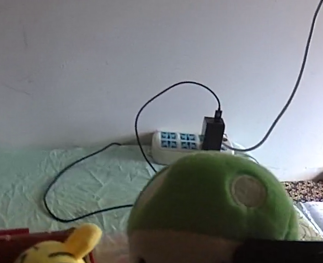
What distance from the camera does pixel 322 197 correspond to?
0.893 m

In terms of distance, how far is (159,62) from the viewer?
69.6cm

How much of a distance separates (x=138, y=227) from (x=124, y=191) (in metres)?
0.462

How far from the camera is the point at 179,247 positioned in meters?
0.122

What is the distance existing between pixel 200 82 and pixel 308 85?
30.8cm

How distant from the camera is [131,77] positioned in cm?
69.2

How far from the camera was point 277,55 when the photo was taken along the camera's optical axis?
763mm

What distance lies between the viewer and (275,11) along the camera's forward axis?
710mm

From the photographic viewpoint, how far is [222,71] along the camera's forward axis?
2.438 feet

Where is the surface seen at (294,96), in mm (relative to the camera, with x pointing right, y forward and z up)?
(335, 828, 97)

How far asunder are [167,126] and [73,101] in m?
0.219

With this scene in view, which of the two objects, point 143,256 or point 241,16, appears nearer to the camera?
point 143,256

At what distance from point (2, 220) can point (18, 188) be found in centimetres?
8.7

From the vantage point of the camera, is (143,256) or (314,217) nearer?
(143,256)

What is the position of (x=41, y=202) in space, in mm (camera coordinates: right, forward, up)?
(-205, 534, -107)

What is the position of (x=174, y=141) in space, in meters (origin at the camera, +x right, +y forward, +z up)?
(0.026, 0.717, -0.021)

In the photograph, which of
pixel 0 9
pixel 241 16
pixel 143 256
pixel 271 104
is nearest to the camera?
pixel 143 256

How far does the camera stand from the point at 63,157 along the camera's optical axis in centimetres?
67.0

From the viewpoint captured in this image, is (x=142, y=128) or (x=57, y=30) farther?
(x=142, y=128)

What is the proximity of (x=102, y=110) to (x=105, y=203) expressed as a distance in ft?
0.737

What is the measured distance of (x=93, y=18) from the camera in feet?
2.029

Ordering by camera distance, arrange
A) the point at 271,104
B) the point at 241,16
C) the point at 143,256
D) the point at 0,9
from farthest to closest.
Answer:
the point at 271,104, the point at 241,16, the point at 0,9, the point at 143,256

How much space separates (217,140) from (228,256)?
562 millimetres
